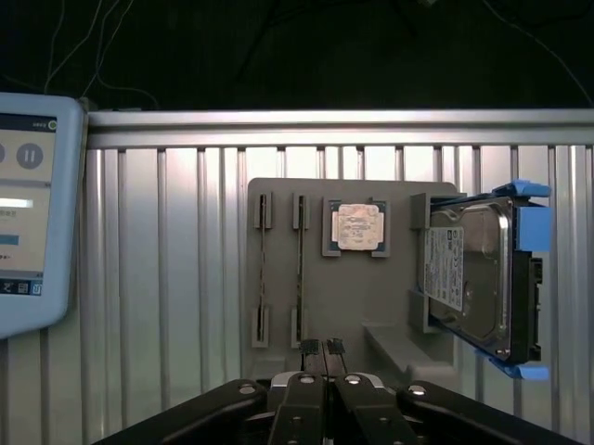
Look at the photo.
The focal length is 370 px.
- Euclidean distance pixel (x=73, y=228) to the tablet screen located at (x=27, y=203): 4.6 centimeters
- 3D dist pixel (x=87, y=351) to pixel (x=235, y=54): 107.4 centimeters
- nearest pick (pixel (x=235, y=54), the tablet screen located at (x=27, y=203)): the tablet screen located at (x=27, y=203)
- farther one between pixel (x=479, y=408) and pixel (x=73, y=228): pixel (x=73, y=228)
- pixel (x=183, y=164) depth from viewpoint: 36.5 centimeters
